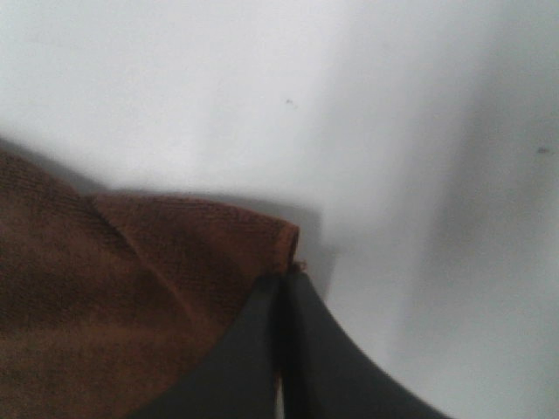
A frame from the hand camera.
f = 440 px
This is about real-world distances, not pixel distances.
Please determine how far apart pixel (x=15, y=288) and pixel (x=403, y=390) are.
13.2 cm
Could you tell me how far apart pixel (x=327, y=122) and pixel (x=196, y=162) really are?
4.6 cm
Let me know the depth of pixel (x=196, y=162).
15.0 cm
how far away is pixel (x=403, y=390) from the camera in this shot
6.8 cm
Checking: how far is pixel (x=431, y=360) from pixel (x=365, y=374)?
9.2 cm
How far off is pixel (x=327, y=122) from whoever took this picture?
14.6 cm
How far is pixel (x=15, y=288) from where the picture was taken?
14.6 cm
